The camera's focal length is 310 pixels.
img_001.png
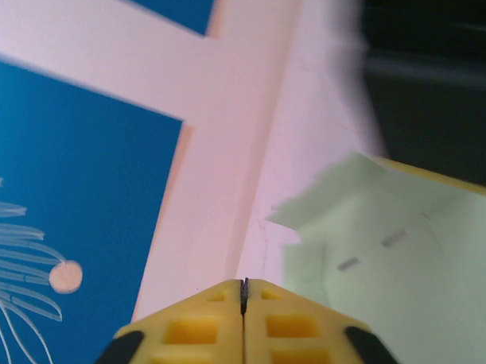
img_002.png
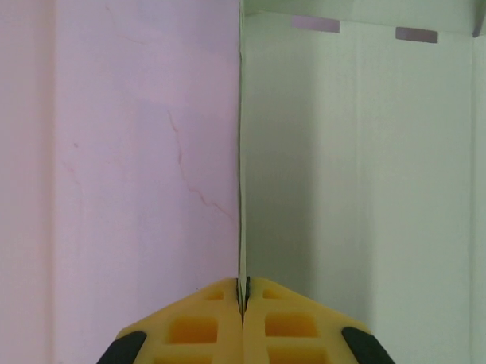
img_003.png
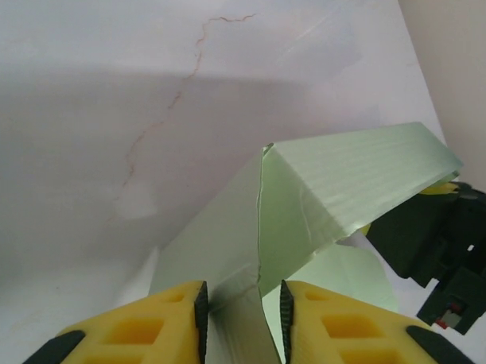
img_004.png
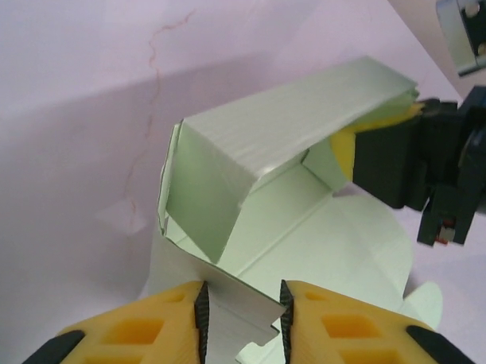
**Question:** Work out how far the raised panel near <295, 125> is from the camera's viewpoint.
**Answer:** The distance between the lens and the raised panel near <295, 125> is 0.122 m.

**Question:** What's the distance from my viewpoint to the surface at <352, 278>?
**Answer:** The camera's distance to the surface at <352, 278> comes out to 0.243 m.

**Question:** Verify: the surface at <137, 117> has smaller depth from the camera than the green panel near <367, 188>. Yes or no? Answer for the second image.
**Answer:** No.

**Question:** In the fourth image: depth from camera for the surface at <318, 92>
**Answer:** The z-distance from the camera to the surface at <318, 92> is 0.148 m.

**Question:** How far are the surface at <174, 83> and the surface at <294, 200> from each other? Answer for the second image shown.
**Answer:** The 3D distance between the surface at <174, 83> and the surface at <294, 200> comes to 0.150 m.

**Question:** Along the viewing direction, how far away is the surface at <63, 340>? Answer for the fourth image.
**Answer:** The surface at <63, 340> appears at a camera distance of 0.061 m.

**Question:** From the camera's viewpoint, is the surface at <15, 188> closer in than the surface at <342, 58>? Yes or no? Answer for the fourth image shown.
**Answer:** Yes.

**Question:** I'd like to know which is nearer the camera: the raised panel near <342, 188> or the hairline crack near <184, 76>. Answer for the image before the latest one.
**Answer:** Of the two, the raised panel near <342, 188> and the hairline crack near <184, 76>, the one nearest the camera is the raised panel.

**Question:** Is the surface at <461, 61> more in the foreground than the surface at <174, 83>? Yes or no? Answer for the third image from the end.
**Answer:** Yes.

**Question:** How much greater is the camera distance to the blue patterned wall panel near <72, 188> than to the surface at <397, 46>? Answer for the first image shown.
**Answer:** Seen from the camera, the blue patterned wall panel near <72, 188> lies further off than the surface at <397, 46> by about 0.296 m.

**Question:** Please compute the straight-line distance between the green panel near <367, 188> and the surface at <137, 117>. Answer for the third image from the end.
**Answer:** From the green panel near <367, 188> to the surface at <137, 117> it is 0.211 m.

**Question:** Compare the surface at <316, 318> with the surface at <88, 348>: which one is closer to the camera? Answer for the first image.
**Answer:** In the depth comparison of the surface at <316, 318> and the surface at <88, 348>, the closer one is the surface at <316, 318>.

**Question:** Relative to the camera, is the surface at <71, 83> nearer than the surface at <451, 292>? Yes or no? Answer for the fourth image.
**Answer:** Yes.

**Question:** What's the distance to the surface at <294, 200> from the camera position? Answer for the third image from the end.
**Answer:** Relative to the camera, the surface at <294, 200> sits at a depth of 0.169 m.

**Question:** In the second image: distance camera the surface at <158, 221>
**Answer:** Seen from the camera, the surface at <158, 221> lies at a depth of 0.269 m.

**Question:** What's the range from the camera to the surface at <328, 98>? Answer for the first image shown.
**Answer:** The surface at <328, 98> appears at a camera distance of 0.363 m.

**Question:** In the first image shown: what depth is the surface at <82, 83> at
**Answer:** The camera depth at the surface at <82, 83> is 0.379 m.

